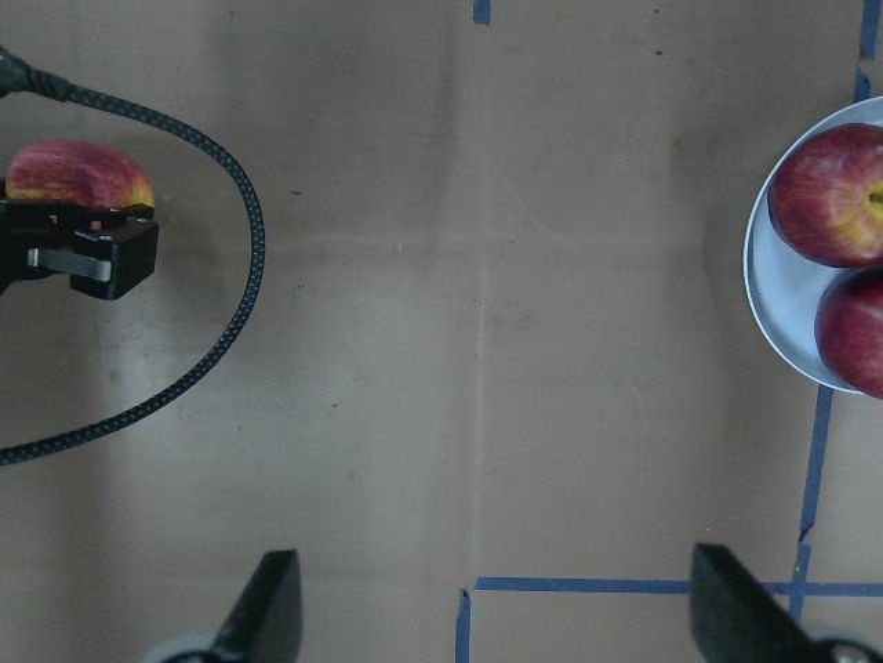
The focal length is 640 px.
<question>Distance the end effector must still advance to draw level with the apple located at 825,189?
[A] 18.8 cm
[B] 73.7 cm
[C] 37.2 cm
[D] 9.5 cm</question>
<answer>[A] 18.8 cm</answer>
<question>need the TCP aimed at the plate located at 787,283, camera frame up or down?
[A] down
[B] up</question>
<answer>[B] up</answer>
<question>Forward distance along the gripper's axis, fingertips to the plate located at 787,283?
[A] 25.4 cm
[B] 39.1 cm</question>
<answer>[A] 25.4 cm</answer>
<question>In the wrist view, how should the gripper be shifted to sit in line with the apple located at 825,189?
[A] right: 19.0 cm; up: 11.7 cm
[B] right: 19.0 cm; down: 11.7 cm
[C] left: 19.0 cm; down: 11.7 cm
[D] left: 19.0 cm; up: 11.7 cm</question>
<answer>[A] right: 19.0 cm; up: 11.7 cm</answer>
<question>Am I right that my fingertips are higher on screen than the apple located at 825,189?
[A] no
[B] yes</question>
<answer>[A] no</answer>
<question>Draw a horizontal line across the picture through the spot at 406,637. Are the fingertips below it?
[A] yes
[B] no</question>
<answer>[B] no</answer>
